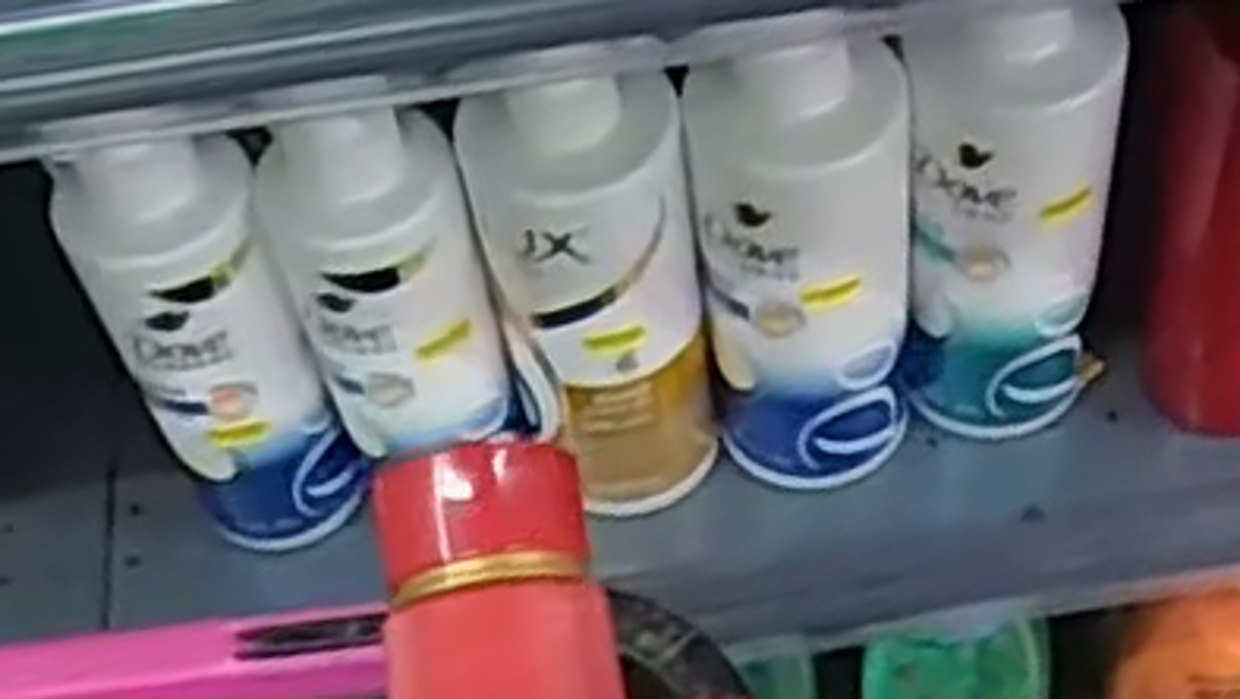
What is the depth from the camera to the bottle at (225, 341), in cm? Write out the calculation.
Edges: (131, 142), (287, 550)
Real size across the line of sight ≈ 15.6 cm
Size in pixels = √((287 − 131)² + (550 − 142)²) = 437 px
Focal length ≈ 1920 px
Depth = focal length × real size ÷ size in pixels = 1920 × 15.6 ÷ 437 = 68.5 cm
